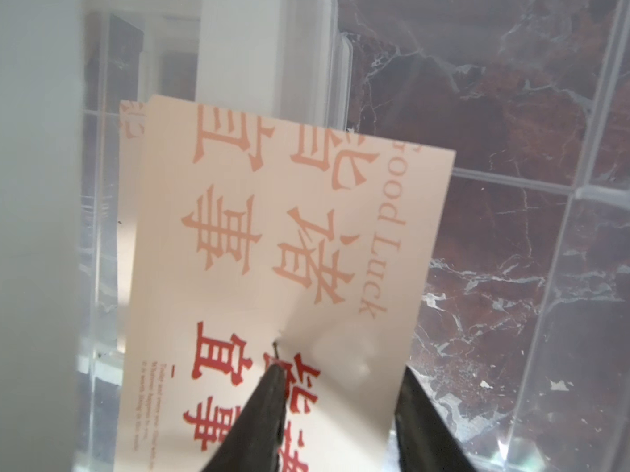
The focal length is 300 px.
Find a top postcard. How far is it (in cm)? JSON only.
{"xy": [288, 238], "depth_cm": 8.7}
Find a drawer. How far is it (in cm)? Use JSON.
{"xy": [612, 261], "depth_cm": 20.4}
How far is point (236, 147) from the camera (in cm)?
8.8
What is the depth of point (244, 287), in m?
0.09
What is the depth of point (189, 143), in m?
0.09
